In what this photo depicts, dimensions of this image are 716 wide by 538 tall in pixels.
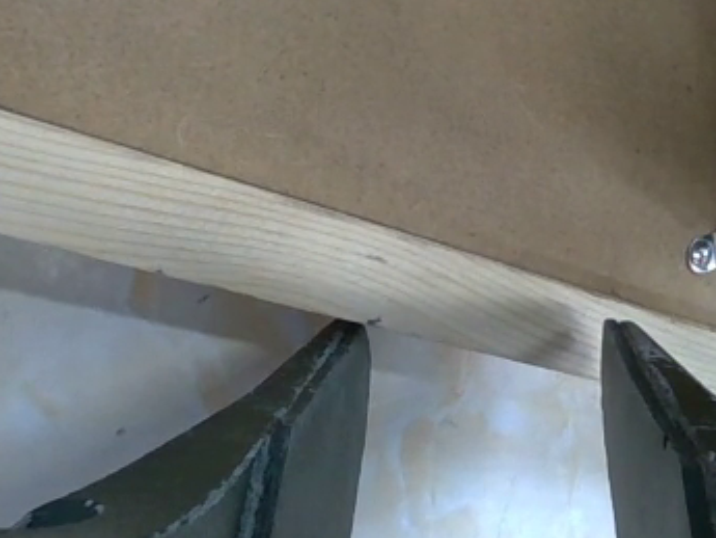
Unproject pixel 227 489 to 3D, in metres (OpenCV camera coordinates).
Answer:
(-0.011, 0.020, 0.083)

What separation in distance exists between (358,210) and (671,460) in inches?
2.77

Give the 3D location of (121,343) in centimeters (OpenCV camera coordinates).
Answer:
(-3.5, 1.1, 14.1)

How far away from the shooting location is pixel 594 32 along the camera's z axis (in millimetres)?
160

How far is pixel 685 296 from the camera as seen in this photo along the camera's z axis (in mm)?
177

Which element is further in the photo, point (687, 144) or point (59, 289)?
point (687, 144)

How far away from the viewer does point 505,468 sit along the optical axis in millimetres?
173

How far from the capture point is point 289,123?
13.8 cm

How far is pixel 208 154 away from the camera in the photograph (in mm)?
134

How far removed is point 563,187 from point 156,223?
7.4 centimetres

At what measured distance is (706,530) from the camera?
7.4cm

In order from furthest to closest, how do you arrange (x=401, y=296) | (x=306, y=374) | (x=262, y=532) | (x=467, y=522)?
(x=467, y=522), (x=401, y=296), (x=306, y=374), (x=262, y=532)

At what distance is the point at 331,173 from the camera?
142mm

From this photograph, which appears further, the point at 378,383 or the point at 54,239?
the point at 378,383

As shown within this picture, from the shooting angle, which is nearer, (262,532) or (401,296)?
(262,532)

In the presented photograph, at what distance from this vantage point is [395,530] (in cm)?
16.5

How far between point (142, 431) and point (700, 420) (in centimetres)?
8.5

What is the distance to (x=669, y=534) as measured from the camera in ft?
0.290

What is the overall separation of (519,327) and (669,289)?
0.042m

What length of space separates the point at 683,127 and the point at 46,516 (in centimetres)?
13.8

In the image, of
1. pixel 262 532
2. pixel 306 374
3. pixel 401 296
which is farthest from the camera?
pixel 401 296

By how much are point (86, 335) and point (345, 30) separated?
2.37 inches

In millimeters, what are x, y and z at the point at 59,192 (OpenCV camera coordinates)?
(-38, -10, 121)
